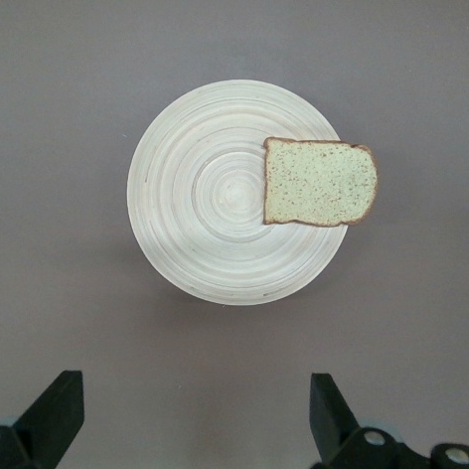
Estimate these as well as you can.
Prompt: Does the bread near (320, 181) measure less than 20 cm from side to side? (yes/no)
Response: yes

